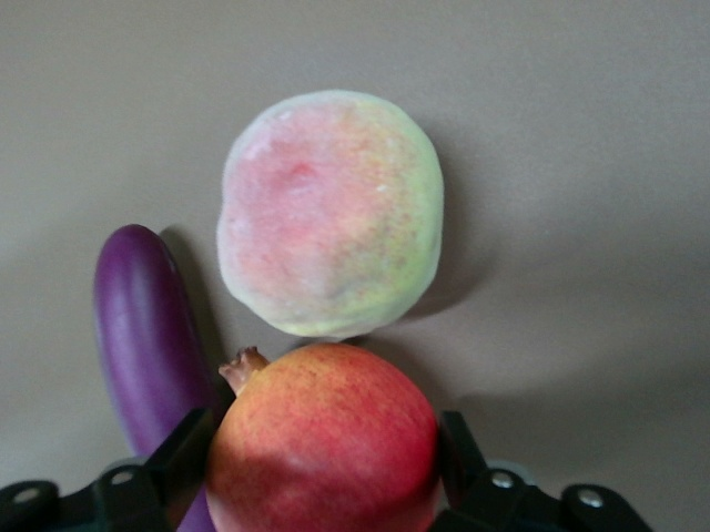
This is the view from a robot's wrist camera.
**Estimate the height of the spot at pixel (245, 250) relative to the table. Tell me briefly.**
It's 2.3 in up.

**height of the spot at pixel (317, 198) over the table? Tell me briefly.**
Its height is 2.4 in.

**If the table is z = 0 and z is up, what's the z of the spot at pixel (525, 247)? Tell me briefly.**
It's 0.0 in up.

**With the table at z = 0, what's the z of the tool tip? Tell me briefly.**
The tips are 0.8 in up.

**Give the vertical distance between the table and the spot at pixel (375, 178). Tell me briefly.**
Its height is 2.2 in.

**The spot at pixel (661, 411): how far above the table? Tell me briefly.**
It's 0.0 in up.

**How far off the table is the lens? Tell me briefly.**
It's 6.7 in up.

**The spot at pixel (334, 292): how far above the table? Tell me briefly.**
It's 2.3 in up.

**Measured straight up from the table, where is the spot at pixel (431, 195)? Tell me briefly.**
Its height is 1.8 in.

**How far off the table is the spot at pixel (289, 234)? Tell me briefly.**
It's 2.4 in up.

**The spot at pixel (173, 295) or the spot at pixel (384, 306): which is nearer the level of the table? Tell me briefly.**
The spot at pixel (173, 295) is lower.

